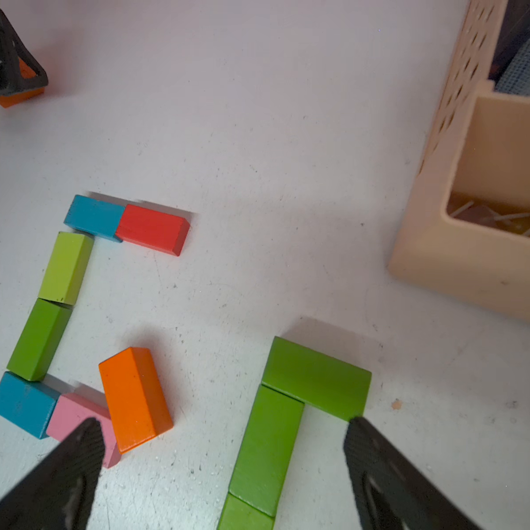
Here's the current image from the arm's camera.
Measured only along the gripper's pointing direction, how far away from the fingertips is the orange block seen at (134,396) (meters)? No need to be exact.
0.08

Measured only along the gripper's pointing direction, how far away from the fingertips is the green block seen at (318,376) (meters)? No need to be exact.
0.07

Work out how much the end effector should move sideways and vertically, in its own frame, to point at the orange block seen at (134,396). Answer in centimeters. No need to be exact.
7 to the left; 8 down

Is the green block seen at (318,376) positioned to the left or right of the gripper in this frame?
right

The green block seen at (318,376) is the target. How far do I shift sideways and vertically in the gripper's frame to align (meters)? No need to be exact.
0.05 to the right; 0.05 down

